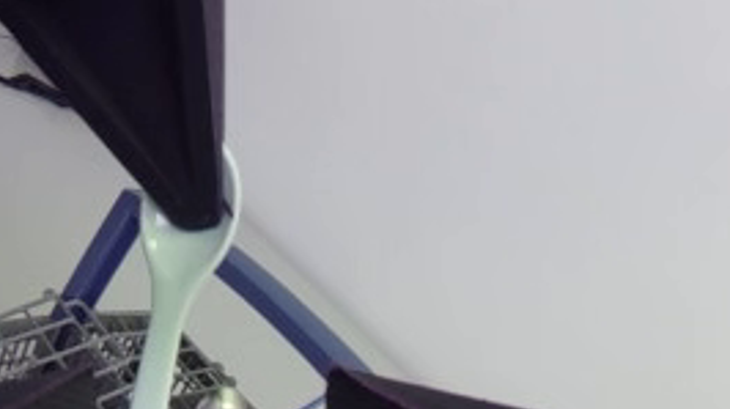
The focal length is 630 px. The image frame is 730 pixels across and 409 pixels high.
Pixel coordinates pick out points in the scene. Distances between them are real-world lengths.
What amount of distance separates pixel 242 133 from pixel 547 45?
48.6 cm

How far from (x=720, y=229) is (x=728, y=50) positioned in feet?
0.650

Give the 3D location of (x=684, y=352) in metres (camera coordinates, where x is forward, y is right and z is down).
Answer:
(0.619, 0.365, 0.157)

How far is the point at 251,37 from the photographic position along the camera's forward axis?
0.972 m

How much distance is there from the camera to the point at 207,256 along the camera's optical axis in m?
0.150

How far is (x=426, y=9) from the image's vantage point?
2.686 feet

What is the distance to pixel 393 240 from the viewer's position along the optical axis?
0.816 meters

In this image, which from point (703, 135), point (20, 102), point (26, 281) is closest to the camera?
point (26, 281)

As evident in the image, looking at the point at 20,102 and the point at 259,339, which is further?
the point at 20,102

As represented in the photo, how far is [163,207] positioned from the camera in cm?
14.6

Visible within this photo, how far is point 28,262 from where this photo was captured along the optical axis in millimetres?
516

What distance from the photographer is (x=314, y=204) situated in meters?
0.882

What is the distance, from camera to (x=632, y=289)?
66.0cm

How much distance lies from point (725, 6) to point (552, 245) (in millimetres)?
357

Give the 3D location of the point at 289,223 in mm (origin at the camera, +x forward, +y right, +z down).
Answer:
(903, -109, 28)

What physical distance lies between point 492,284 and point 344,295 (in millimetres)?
210

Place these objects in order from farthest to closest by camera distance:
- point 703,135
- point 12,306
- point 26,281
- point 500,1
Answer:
point 500,1, point 703,135, point 26,281, point 12,306

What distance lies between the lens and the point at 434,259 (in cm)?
78.3

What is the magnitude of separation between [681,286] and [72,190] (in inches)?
28.26

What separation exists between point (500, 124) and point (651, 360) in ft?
1.089

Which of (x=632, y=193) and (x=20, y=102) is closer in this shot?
(x=632, y=193)

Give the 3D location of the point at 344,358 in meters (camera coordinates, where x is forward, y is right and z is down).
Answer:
(0.221, -0.006, 0.055)

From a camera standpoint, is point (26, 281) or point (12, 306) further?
point (26, 281)
